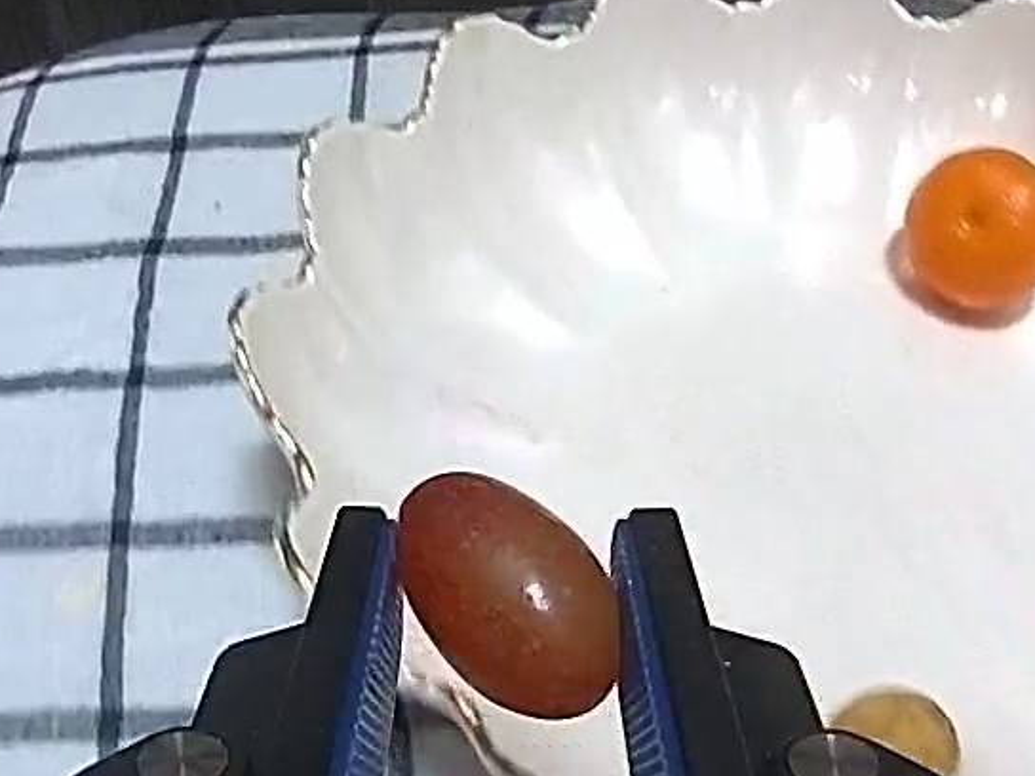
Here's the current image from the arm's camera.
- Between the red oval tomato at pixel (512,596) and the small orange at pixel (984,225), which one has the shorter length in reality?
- The red oval tomato.
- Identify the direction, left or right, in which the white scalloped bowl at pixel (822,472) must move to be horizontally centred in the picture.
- Left.
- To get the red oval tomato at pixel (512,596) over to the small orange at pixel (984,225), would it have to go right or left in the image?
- Right.
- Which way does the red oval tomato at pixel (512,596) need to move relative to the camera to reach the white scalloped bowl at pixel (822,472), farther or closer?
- Farther.
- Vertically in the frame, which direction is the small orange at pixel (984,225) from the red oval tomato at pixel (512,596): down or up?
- Up.
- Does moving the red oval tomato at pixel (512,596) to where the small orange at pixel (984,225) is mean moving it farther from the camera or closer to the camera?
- Farther.
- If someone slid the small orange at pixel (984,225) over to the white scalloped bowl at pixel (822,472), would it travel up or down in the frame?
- Down.
